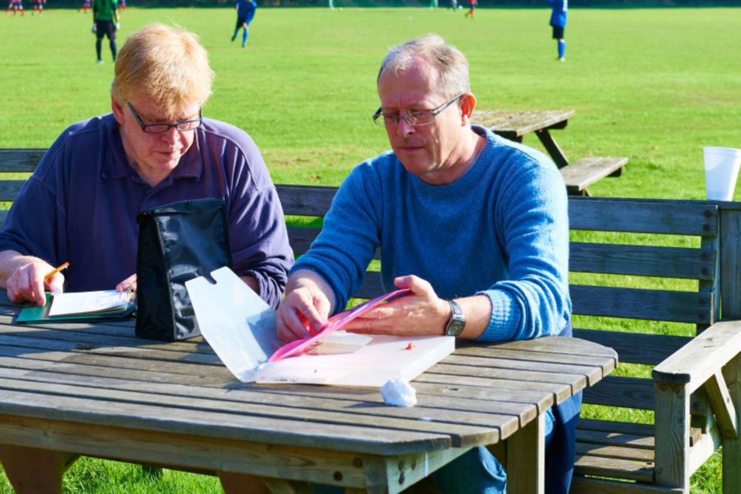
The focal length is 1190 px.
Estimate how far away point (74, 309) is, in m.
3.154
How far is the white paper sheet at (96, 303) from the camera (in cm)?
319.9
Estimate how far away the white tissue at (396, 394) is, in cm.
227.7
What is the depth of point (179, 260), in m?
2.904
